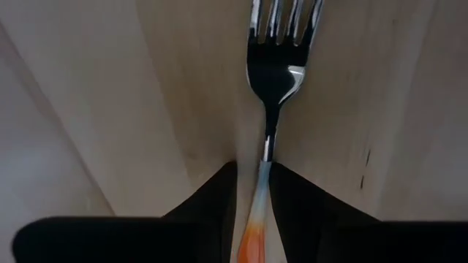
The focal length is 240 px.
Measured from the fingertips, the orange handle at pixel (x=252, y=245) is 3.9 centimetres away.
